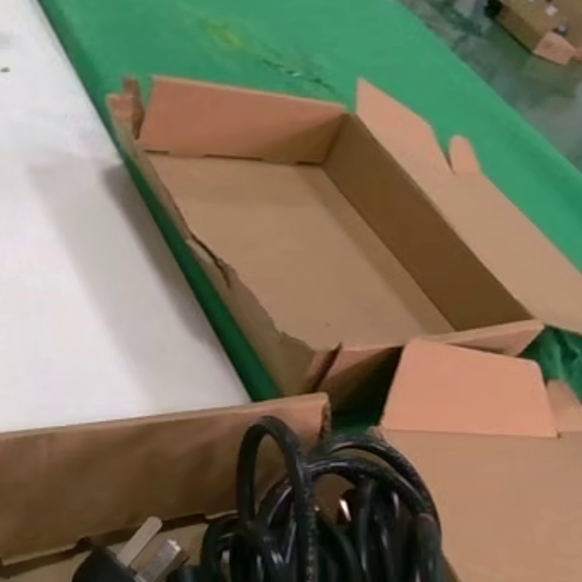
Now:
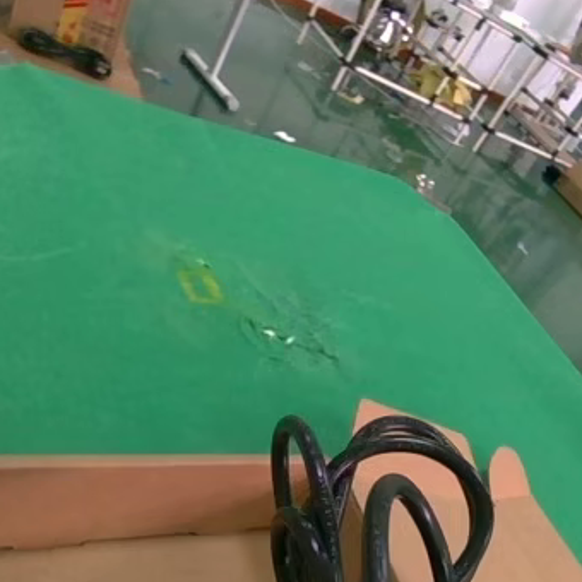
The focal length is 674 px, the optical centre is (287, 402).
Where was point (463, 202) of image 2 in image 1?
hidden
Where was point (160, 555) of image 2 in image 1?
[249, 166]
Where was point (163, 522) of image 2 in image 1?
[249, 144]
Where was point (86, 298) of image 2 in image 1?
[154, 40]
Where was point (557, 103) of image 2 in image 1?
out of view
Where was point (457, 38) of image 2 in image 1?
out of view
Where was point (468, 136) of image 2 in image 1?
out of view
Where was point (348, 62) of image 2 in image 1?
out of view
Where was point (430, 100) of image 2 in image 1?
out of view
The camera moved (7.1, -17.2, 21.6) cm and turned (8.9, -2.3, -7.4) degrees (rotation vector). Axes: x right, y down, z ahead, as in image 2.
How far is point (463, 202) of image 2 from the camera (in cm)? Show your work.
In image 1: hidden, so can't triangulate
Depth by eye ≈ 358.7 cm
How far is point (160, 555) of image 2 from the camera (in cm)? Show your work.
In image 1: (249, 166)
Lens distortion: small
Without the rotation = (249, 166) rotated by (-8.9, 2.3, 7.4) degrees = (300, 277)
Shift in y = 277 − 555 = -278 px
Pixels from centre = 277 − 402 = -125 px
Depth = (focal length × move down − pixels from centre × move ahead) ÷ shift = (674 × (-17.2) − (-125) × 21.6) ÷ (-278) = (-11592.8 − (-2700)) ÷ (-278) = -8892.8 ÷ (-278) = 32.0 cm
